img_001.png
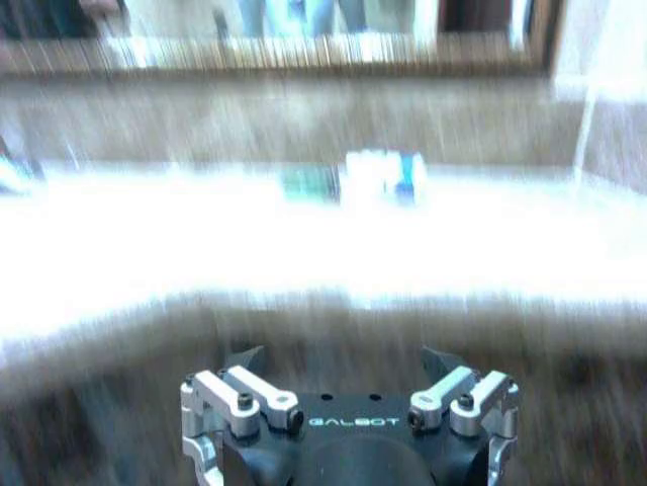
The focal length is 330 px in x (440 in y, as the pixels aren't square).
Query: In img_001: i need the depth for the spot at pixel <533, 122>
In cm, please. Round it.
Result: 57
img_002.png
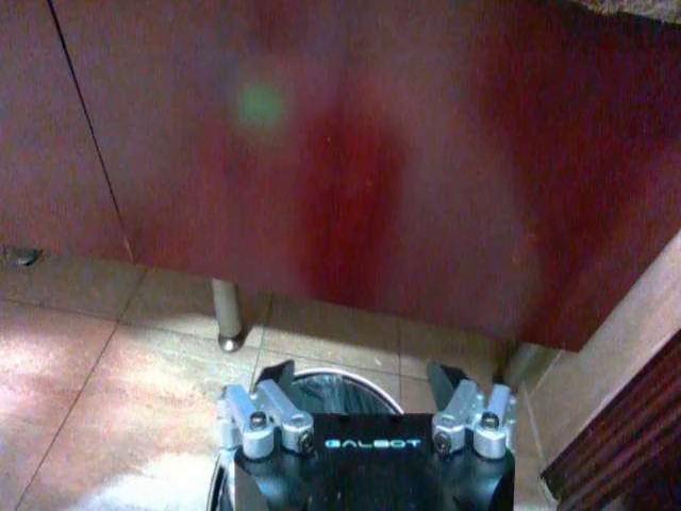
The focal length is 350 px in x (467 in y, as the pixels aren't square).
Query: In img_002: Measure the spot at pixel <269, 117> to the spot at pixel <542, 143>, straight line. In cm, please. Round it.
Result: 32
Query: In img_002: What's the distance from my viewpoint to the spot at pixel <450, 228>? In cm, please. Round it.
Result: 47
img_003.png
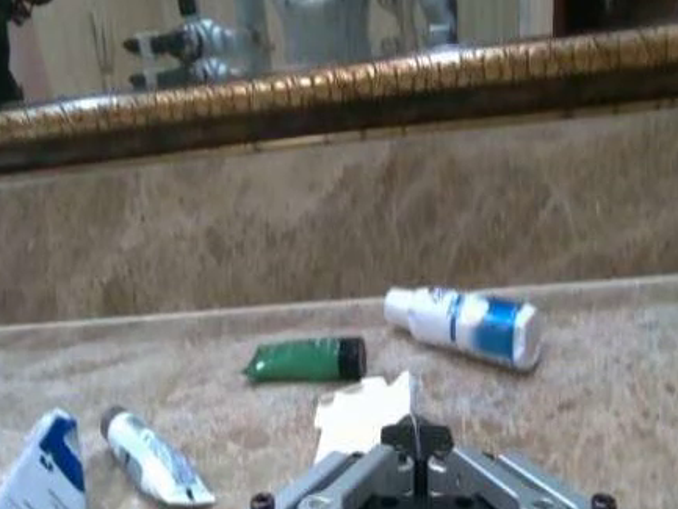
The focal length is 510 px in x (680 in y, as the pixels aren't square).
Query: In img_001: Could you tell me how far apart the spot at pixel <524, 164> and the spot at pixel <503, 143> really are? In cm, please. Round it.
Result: 5
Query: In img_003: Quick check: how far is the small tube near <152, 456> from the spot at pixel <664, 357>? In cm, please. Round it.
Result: 36
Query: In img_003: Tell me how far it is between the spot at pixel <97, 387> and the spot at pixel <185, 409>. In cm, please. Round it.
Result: 10
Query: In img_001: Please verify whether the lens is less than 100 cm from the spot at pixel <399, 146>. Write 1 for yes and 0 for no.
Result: 1
